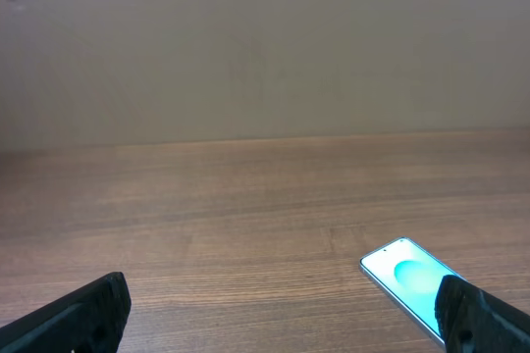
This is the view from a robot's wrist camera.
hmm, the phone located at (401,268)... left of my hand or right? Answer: right
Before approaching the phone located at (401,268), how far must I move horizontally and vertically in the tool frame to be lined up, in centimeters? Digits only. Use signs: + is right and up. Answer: [11.3, -14.7]
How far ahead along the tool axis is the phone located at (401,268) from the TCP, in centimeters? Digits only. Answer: 17.2
